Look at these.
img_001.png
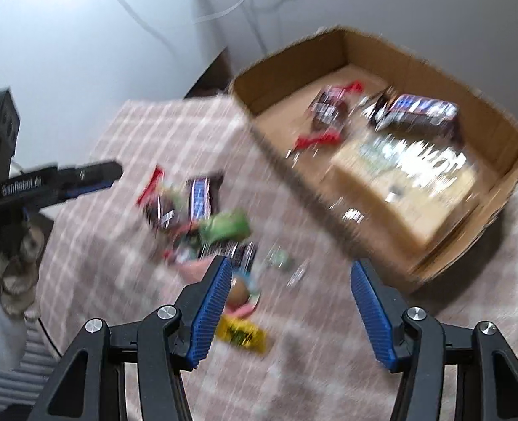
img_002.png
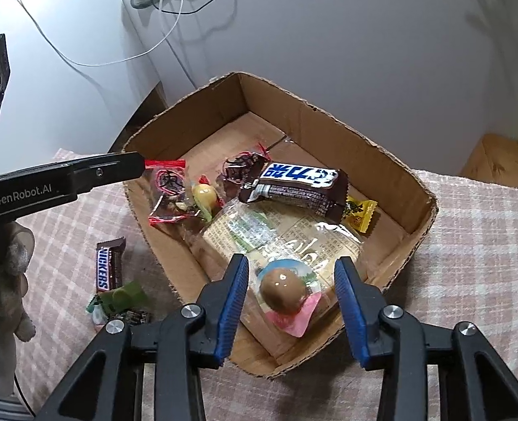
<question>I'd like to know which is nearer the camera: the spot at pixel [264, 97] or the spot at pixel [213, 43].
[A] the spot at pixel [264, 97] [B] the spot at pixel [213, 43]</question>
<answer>[A]</answer>
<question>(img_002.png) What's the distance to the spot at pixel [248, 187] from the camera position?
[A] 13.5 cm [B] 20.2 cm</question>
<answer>[B]</answer>
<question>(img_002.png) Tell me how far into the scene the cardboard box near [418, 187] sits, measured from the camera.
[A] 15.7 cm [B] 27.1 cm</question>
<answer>[A]</answer>
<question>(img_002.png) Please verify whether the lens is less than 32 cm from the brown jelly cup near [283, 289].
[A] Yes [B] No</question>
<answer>[A]</answer>
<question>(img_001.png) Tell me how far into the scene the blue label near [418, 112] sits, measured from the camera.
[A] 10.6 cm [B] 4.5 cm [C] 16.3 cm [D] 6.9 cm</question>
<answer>[C]</answer>
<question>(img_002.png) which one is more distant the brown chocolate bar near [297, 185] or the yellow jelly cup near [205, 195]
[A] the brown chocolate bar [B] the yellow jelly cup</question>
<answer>[B]</answer>
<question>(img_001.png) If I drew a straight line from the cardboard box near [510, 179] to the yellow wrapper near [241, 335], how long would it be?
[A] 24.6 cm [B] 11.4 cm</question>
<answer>[A]</answer>
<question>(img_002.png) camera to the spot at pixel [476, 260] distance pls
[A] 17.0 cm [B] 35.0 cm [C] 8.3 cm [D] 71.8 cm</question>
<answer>[A]</answer>
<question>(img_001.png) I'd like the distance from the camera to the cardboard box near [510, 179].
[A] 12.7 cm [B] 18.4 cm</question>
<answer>[A]</answer>
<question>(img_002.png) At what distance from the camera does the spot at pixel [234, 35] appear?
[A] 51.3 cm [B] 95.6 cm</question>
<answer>[A]</answer>
